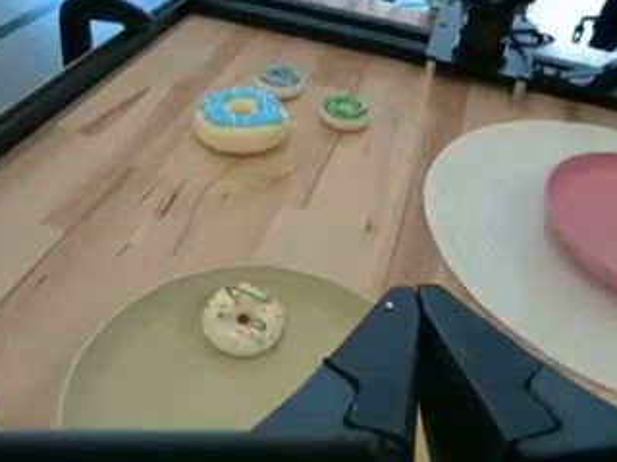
deeper object, the point at (417,210) vs the point at (184,416)	the point at (417,210)
larger camera distance the point at (407,280) or the point at (149,153)	the point at (149,153)
Euclidean the point at (107,108)–the point at (62,410)	34.3 centimeters
closer to viewer the point at (311,239) vs the point at (62,410)	the point at (62,410)
the point at (107,108) observed depth	59.2 centimeters
the point at (311,239) / the point at (407,280) distance	8.0 centimeters
